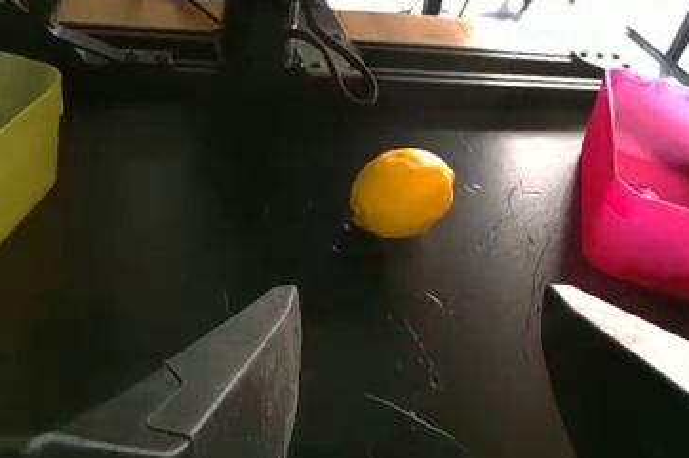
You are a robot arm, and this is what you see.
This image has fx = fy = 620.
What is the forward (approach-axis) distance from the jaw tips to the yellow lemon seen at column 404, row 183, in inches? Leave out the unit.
9.3
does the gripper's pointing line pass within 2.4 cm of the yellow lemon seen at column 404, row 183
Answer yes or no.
No.
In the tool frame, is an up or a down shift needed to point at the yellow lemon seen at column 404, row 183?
down
